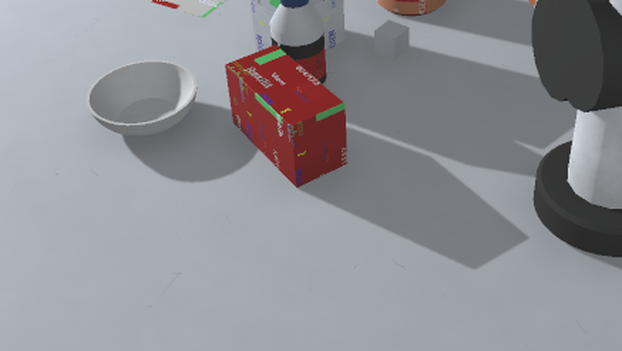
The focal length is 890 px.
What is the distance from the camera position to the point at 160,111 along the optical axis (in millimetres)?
952

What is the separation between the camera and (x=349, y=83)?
97.7cm

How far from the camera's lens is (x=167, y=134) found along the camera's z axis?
36.55 inches

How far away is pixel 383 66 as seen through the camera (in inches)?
39.28

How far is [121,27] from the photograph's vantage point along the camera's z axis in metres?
1.093

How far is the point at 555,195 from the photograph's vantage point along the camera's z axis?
774 millimetres

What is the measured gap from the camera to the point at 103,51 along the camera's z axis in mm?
1054

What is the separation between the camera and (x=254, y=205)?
84.0 centimetres

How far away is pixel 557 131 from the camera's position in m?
0.893
